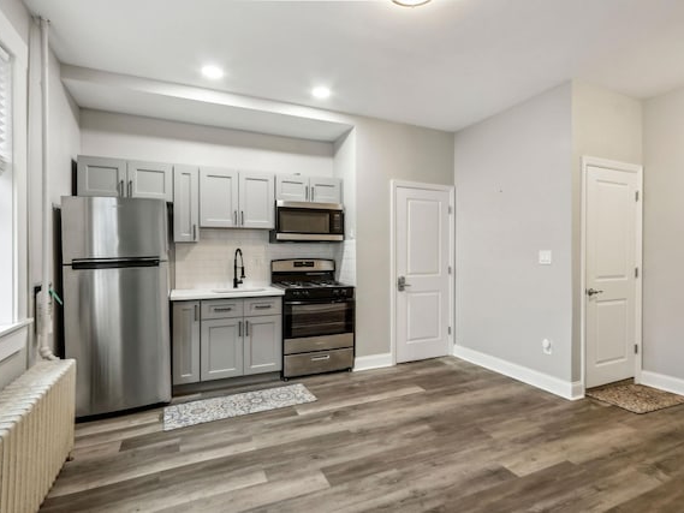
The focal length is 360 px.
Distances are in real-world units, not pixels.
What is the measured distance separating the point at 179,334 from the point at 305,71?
8.31ft

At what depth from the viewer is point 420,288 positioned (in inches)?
168

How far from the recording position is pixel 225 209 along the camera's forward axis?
3697 millimetres

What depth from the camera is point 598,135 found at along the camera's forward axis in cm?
326

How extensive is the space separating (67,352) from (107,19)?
2.33m

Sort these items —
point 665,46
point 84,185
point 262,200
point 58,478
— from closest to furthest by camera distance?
point 58,478 < point 665,46 < point 84,185 < point 262,200

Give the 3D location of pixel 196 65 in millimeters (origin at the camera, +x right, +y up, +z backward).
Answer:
(-1172, 1541, -2936)

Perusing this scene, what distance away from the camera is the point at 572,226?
311 cm

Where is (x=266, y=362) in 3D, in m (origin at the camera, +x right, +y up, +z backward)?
(-0.74, -1.04, -3.55)

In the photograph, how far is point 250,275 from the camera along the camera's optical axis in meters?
4.07

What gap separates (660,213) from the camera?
3.39 m

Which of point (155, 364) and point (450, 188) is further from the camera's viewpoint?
point (450, 188)

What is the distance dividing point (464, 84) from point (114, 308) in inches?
136

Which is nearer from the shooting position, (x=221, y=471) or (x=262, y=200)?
(x=221, y=471)

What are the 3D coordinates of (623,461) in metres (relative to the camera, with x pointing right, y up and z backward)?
(1.73, -1.26, -2.18)

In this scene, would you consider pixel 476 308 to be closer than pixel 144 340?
No

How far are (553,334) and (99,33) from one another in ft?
14.2

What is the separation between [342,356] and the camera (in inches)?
151

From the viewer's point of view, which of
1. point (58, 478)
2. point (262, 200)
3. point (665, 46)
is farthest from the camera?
point (262, 200)

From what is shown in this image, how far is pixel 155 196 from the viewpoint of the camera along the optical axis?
3437 mm

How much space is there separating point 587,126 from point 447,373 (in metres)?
2.71

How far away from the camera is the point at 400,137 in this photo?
13.7ft

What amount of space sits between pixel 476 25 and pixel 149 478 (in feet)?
11.3
